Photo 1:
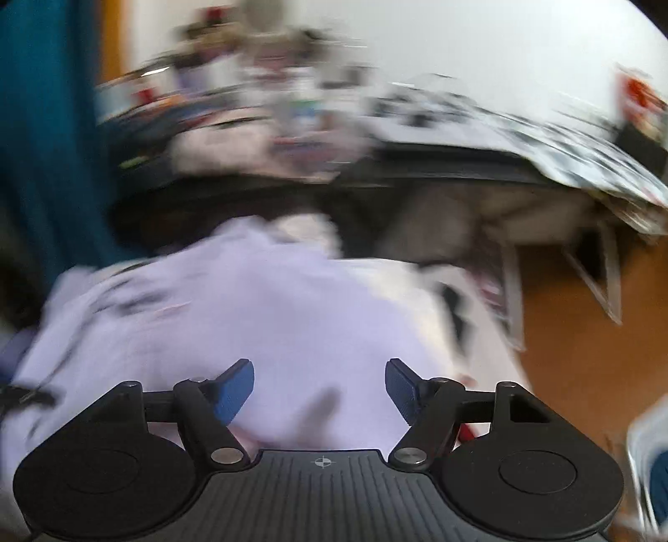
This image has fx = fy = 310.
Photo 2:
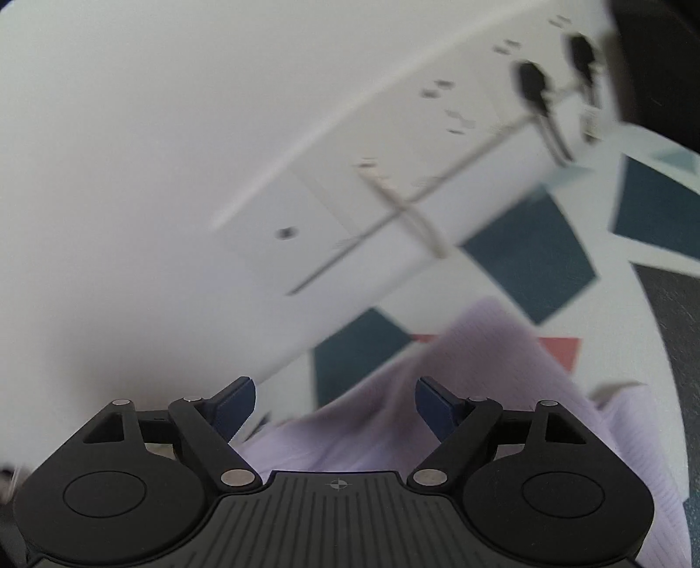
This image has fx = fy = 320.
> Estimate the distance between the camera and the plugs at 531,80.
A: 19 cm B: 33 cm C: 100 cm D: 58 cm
A: 19 cm
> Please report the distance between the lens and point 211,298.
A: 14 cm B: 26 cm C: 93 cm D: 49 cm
B: 26 cm
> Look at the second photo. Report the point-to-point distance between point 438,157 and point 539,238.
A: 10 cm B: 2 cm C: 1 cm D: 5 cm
A: 10 cm
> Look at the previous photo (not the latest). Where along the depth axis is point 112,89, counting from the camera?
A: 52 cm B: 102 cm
A: 52 cm
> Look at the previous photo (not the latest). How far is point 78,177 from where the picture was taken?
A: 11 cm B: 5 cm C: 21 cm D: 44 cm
D: 44 cm
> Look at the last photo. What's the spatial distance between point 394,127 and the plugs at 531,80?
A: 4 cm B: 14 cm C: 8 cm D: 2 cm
B: 14 cm
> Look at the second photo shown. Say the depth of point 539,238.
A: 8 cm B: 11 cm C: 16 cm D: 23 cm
D: 23 cm
